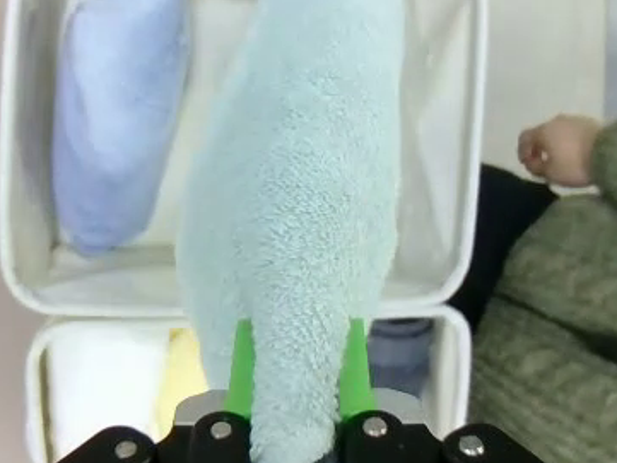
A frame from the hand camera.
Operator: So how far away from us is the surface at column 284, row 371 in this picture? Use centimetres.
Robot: approximately 12.5 cm
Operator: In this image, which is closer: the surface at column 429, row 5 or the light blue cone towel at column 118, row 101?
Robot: the light blue cone towel at column 118, row 101
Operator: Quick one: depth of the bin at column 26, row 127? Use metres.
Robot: approximately 0.332 m
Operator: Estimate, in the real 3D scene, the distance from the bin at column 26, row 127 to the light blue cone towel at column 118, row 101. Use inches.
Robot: approximately 2.4 in
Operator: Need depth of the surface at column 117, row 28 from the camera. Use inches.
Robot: approximately 11.2 in
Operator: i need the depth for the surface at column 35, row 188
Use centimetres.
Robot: approximately 36.0 cm
